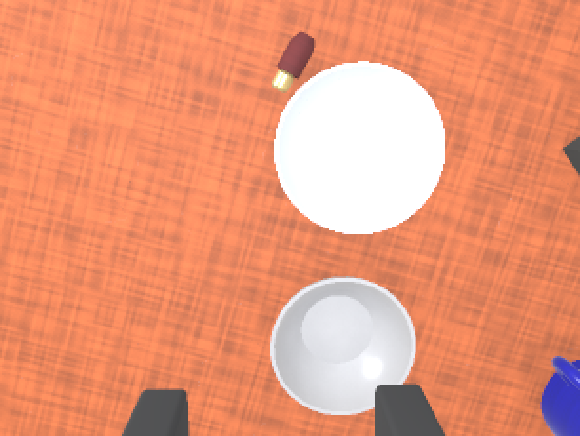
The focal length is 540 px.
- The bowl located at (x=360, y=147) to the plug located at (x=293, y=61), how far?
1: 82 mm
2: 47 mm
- 1
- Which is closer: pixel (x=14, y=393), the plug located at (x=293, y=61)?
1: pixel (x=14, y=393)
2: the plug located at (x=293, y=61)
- 2
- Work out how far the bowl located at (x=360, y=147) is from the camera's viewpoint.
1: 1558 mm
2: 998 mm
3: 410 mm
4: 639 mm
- 3
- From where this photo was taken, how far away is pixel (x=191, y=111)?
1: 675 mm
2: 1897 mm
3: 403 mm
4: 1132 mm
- 3
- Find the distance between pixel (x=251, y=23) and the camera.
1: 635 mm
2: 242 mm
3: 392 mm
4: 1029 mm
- 3
